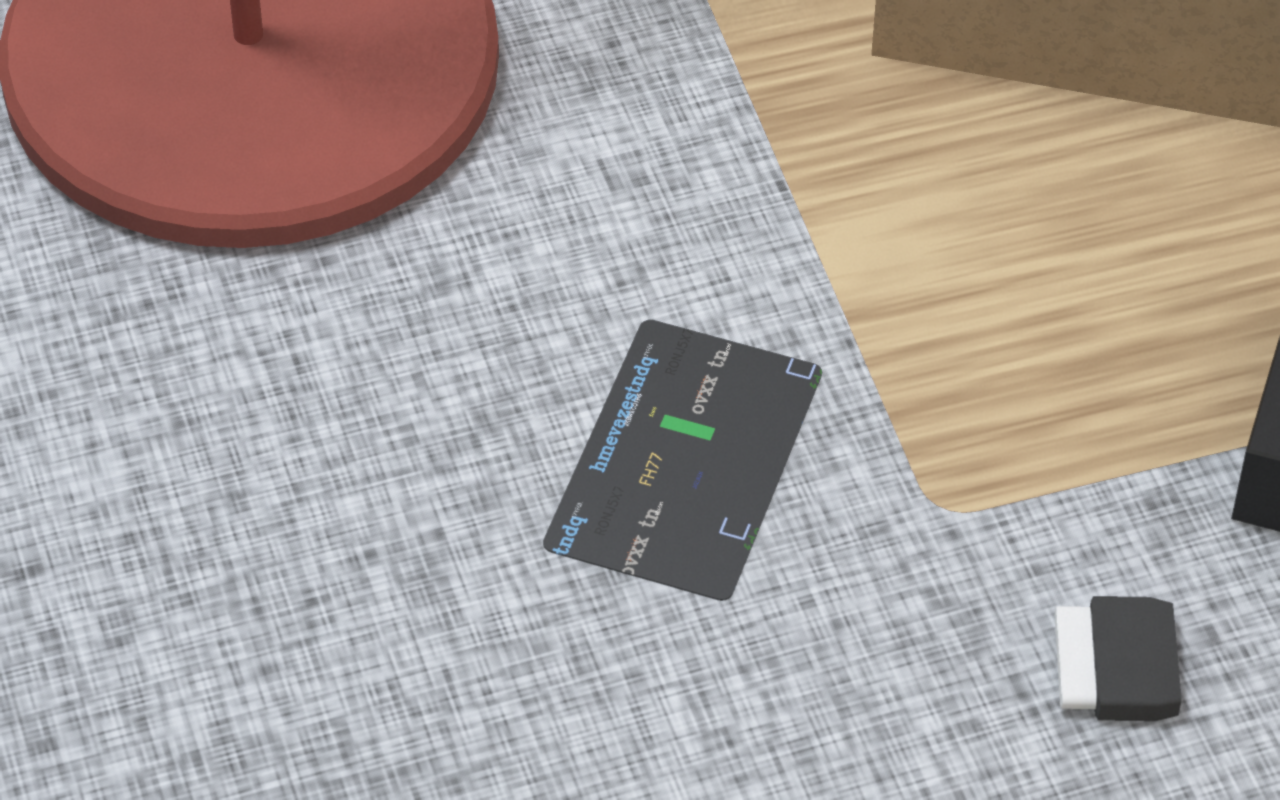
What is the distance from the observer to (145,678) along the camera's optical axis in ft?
3.316

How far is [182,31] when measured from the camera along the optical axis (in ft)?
3.733

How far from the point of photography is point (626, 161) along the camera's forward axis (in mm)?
1126

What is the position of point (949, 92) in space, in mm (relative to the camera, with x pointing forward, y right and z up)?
(1143, 92, 92)

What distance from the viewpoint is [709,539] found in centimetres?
103.9

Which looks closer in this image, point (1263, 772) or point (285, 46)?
point (1263, 772)

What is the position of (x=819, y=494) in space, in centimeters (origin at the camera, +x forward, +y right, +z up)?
(105.0, 4.9, -2.6)

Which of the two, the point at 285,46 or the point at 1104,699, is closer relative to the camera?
the point at 1104,699

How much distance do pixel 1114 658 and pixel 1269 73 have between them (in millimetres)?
207

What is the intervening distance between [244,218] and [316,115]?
43 mm

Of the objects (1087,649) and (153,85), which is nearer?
(1087,649)

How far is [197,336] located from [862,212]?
19.5 centimetres

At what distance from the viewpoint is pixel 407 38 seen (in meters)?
1.137

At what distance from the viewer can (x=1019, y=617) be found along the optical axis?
3.363 feet

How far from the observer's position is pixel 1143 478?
105.4 centimetres

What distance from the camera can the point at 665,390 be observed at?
42.18 inches

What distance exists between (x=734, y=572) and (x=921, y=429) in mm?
72
